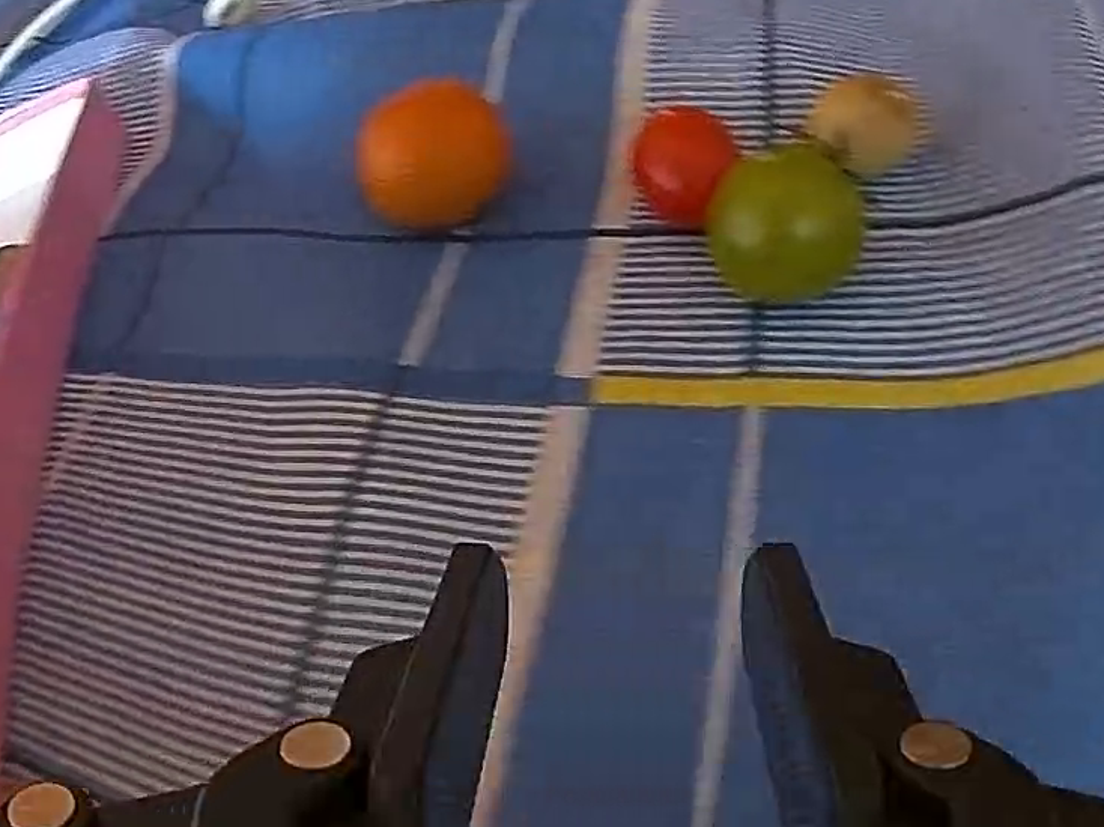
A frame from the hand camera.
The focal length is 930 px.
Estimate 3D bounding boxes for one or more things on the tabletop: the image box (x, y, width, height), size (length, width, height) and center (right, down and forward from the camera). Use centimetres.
green round fruit: [707, 144, 158, 160], [3.1, 2.1, 2.5], [4.8, -3.6, 18.2] cm

